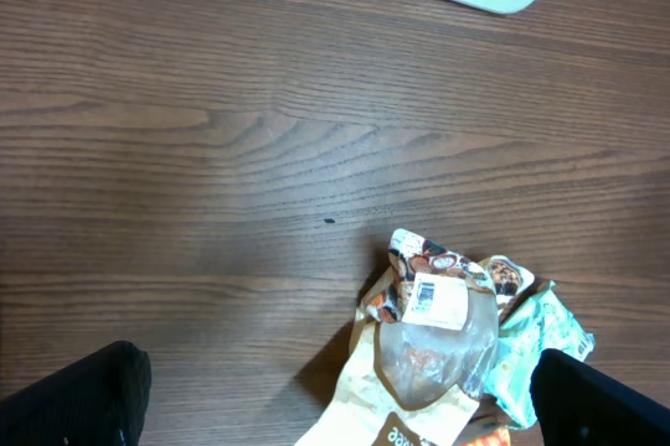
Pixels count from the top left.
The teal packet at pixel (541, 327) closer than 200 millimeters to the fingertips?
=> nope
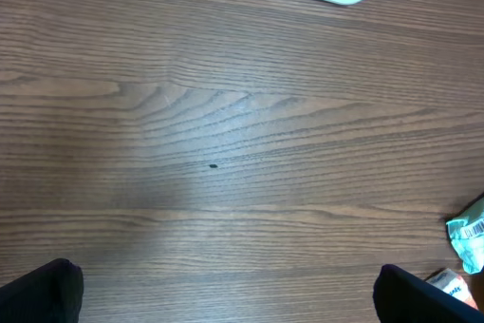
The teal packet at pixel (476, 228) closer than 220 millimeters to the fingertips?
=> nope
